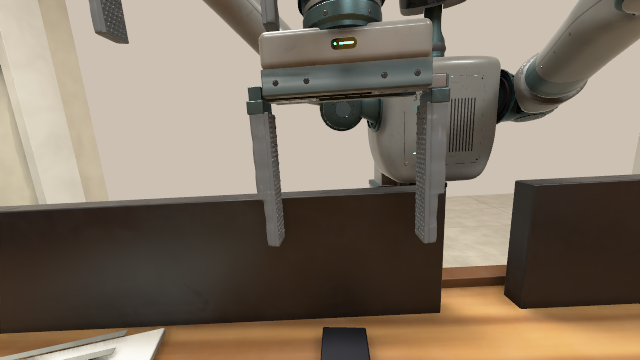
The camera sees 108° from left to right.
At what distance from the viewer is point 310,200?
0.887 ft

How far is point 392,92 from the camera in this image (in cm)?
19.5

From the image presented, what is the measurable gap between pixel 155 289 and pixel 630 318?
1.850ft

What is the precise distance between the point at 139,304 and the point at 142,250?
0.07m

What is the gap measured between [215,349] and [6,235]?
0.920 feet

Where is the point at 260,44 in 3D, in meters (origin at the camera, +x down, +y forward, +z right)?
(-0.103, 0.179, -0.045)

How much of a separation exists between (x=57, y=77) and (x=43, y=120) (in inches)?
23.78

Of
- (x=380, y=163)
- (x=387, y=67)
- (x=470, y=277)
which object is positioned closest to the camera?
(x=387, y=67)

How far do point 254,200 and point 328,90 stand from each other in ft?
0.50

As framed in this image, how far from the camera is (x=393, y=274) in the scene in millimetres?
288

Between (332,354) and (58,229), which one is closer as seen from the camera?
(332,354)

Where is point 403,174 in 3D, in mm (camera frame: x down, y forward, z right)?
(-14, 591, 209)

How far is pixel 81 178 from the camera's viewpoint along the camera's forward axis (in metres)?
2.71

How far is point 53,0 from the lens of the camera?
2.51 meters

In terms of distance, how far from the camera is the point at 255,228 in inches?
10.88

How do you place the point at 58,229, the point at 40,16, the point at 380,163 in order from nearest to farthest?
the point at 58,229, the point at 380,163, the point at 40,16

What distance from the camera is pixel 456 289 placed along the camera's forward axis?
340 mm

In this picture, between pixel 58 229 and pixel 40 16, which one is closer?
pixel 58 229

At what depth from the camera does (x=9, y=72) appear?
2035 mm

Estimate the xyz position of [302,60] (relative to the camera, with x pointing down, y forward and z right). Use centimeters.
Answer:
(-9.0, 17.7, -1.3)

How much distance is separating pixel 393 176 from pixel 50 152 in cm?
328.9

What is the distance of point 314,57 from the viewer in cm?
17.6

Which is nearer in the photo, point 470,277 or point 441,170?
point 441,170
